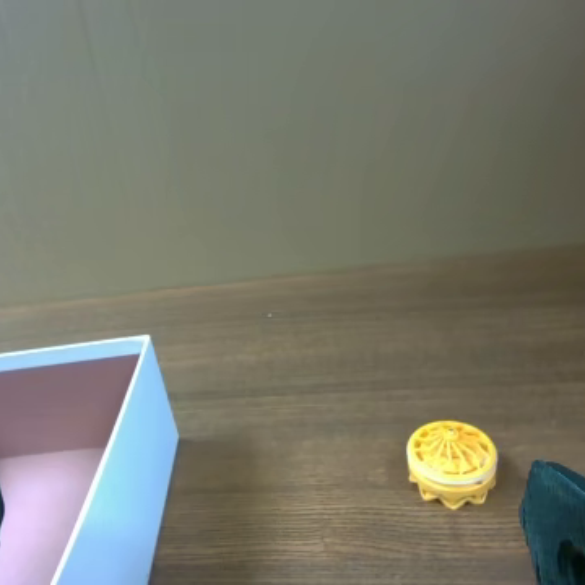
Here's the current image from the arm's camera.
| the yellow round toy near (x=452, y=463) breadth | 0.049 m |
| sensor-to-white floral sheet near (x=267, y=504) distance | No white floral sheet in view |
